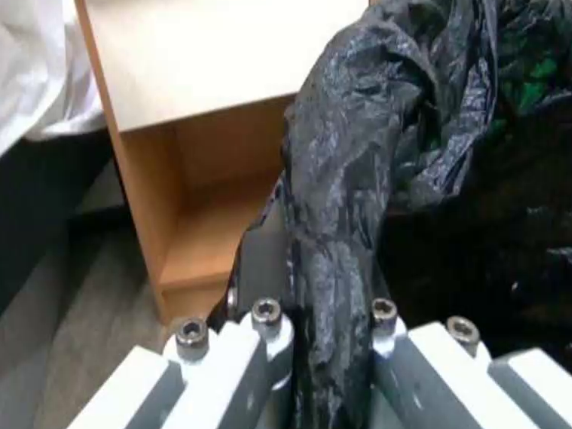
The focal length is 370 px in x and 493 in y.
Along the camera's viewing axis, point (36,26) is 34.2 centimetres out.
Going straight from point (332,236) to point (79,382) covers 62.3 centimetres.
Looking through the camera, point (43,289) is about 64.9 centimetres away.
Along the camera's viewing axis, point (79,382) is 58.0 centimetres out.
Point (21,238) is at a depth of 44.3 centimetres.
